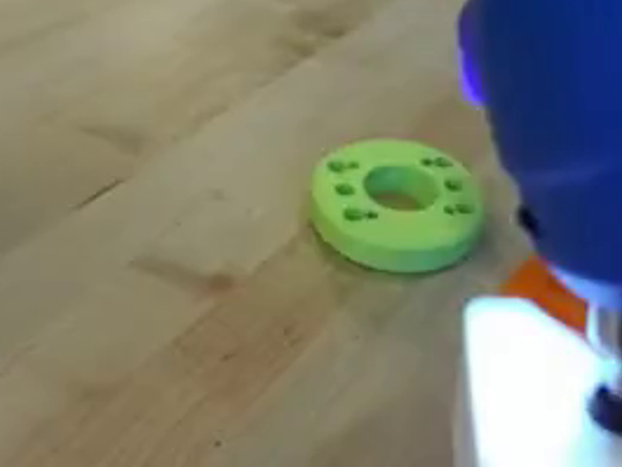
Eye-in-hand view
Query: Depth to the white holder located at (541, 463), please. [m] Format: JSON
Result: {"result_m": 0.095}
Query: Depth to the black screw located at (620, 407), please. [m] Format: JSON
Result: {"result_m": 0.100}
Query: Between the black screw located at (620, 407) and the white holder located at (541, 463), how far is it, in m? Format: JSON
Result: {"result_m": 0.013}
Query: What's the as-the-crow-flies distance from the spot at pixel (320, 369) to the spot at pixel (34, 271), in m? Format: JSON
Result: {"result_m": 0.134}
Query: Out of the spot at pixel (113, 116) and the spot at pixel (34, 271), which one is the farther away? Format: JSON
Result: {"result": "spot at pixel (113, 116)"}
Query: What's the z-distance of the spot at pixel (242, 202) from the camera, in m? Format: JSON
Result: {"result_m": 0.441}
